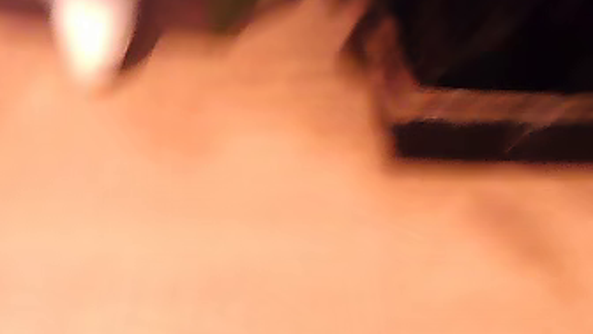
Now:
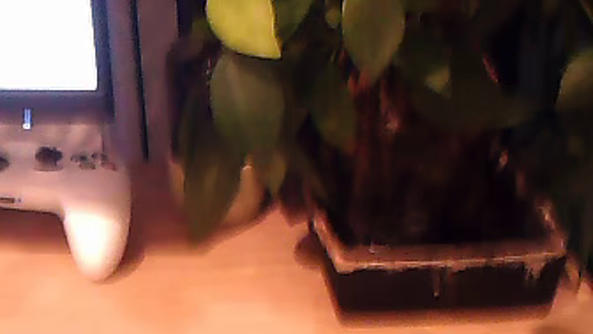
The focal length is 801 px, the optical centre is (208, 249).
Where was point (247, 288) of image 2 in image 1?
[278, 113]
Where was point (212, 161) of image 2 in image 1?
out of view
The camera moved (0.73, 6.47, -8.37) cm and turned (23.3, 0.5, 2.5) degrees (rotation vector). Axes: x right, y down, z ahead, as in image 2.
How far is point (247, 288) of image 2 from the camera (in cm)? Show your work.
Same point in image 1: (278, 113)
Lens distortion: small
Corrected for the turn = (278, 113) rotated by (-23.3, -0.5, -2.5) degrees = (273, 441)
Parallax in y = 441 - 288 = 153 px
Pixels from centre = 441 - 249 = 192 px
Depth = (focal length · move down - pixels from centre · move ahead) / parallax = (801 · 6.47 - 192 · (-8.37)) / 153 = (5182.47 - (-1607.04)) / 153 = 6789.51 / 153 = 44.4 cm
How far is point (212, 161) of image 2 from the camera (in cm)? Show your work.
Same point in image 1: out of view, so can't triangulate
Estimated depth ≈ 48.1 cm
